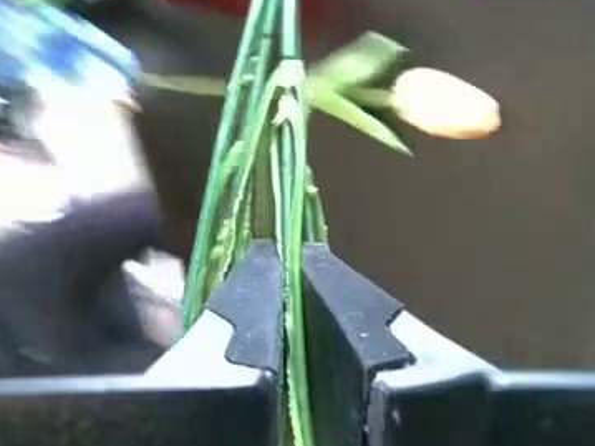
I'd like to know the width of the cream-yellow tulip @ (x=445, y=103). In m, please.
Looks like 0.039 m.
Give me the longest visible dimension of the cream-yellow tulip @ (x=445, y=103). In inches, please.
I'd guess 2.8 in.
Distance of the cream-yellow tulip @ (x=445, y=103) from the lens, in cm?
Estimated at 34.0 cm.
